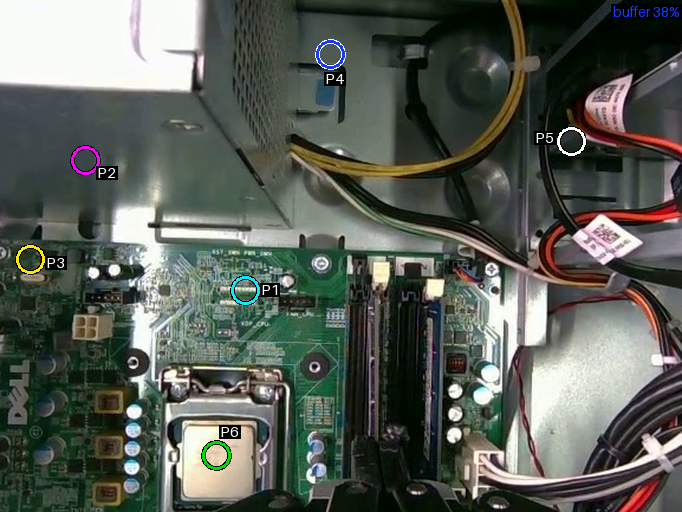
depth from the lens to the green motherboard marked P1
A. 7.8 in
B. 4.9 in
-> A
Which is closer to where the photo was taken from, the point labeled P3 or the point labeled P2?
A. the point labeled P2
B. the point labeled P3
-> A
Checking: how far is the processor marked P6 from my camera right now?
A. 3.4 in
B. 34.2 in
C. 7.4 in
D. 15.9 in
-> C
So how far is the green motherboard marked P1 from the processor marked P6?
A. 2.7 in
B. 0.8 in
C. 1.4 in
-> A
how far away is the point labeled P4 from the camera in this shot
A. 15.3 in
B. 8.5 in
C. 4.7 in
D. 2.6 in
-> B
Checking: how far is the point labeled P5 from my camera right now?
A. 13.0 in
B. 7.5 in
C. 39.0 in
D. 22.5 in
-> B
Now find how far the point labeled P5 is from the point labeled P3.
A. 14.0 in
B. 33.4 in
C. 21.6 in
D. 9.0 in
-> D
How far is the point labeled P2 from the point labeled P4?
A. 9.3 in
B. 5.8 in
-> B
